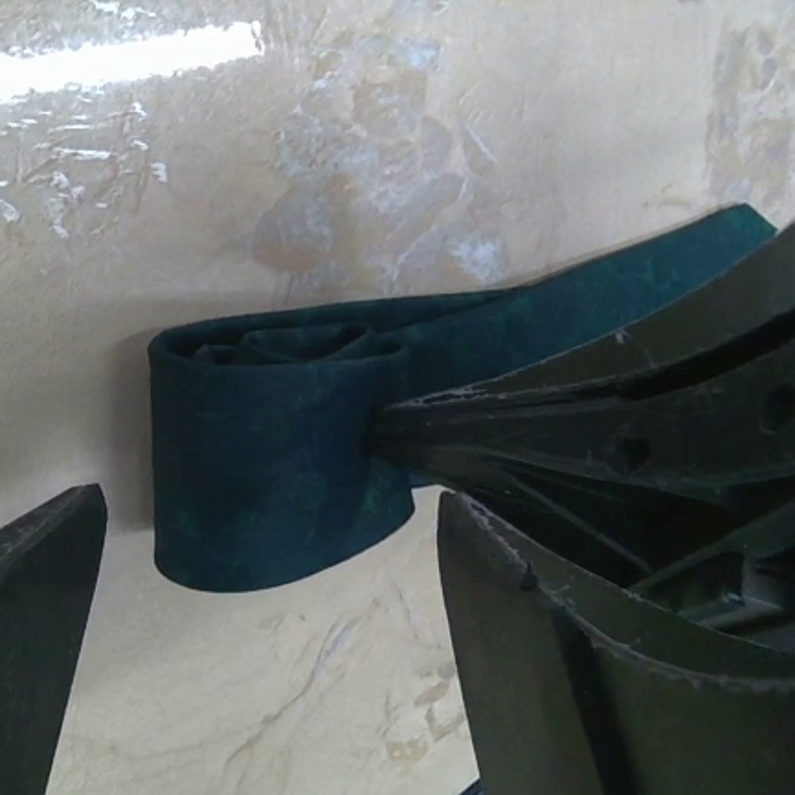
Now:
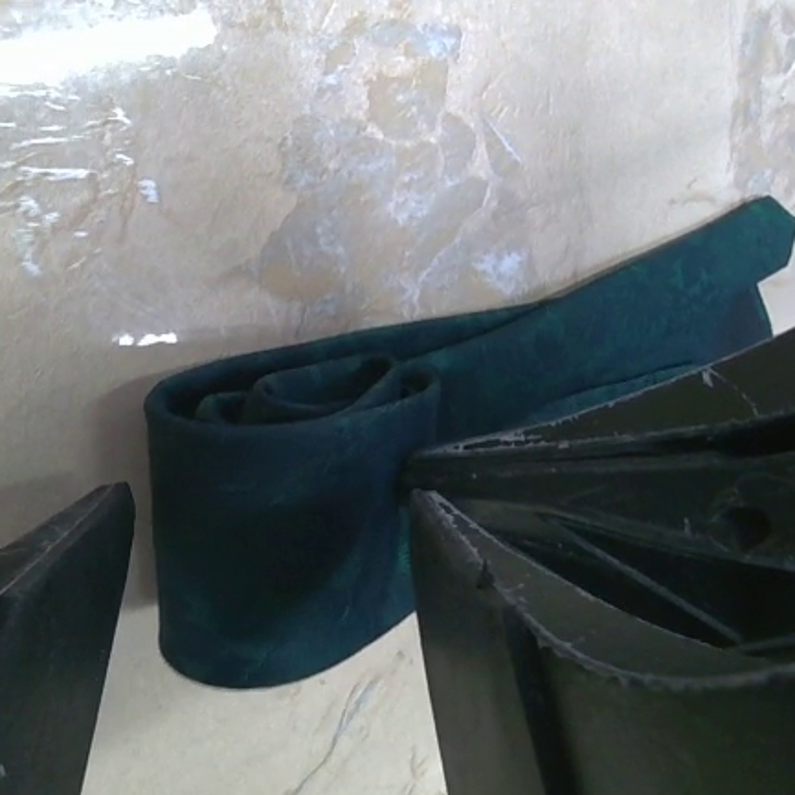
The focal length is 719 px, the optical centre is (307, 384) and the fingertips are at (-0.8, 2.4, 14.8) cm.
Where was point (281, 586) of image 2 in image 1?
[256, 504]
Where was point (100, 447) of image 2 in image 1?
[112, 383]
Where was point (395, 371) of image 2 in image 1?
[368, 335]
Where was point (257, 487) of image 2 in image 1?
[237, 416]
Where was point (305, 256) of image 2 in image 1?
[294, 234]
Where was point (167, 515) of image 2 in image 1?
[164, 436]
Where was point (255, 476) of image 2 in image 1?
[235, 406]
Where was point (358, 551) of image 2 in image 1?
[325, 482]
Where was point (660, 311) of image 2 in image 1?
[629, 302]
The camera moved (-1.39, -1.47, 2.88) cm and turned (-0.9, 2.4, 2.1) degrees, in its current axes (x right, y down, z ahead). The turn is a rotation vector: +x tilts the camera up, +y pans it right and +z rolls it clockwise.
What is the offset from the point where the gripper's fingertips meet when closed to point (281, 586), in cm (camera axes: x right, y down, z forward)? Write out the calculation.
Match in image 1: (256, 504)
Lens distortion: small
Corrected for the turn = (256, 504) rotated by (0.9, -2.4, -2.1) degrees = (230, 495)
Disparity in y = 495 - 586 = -91 px
Pixels from centre = 495 - 384 = 111 px
Depth = (focal length * move down - pixels from centre * move ahead) / disparity = (719 * (-1.47) - 111 * 2.88) / (-91) = (-1056.93 - 319.68) / (-91) = -1376.61 / (-91) = 15.1 cm
Right of the camera = (x - centre x) * depth / focal length = (281 - 307) * 15.1 / 719 = -0.5 cm
Down from the camera = (y - centre y) * depth / focal length = (586 - 384) * 15.1 / 719 = 4.2 cm
Offset = (right, down, depth) - fingertips = (-0.5, 4.2, 15.1) - (-0.8, 2.4, 14.8) = (0.3, 1.8, 0.3) cm
Would the fingertips close on that exact spot? maybe
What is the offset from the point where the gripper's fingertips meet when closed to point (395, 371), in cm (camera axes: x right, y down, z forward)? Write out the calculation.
Match in image 1: (368, 335)
Lens distortion: small
Corrected for the turn = (368, 335) rotated by (0.9, -2.4, -2.1) degrees = (336, 322)
Disparity in x = 336 - 395 = -59 px
Pixels from centre = 336 - 307 = 29 px
Depth = (focal length * move right - pixels from centre * move ahead) / disparity = (719 * (-1.39) - 29 * 2.88) / (-59) = (-999.41 - 83.52) / (-59) = -1082.93 / (-59) = 18.4 cm
Right of the camera = (x - centre x) * depth / focal length = (395 - 307) * 18.4 / 719 = 2.3 cm
Down from the camera = (y - centre y) * depth / focal length = (371 - 384) * 18.4 / 719 = -0.3 cm
Offset = (right, down, depth) - fingertips = (2.3, -0.3, 18.4) - (-0.8, 2.4, 14.8) = (3.1, -2.7, 3.6) cm
Would the fingertips close on that exact spot? no
